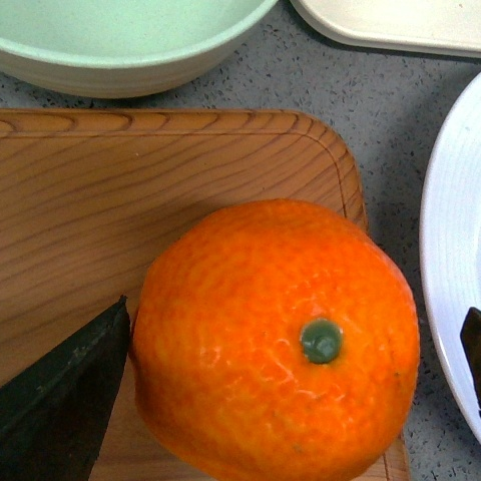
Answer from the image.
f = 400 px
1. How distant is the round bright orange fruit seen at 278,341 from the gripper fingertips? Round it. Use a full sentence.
Right now, the round bright orange fruit seen at 278,341 is 3 cm from the gripper tips.
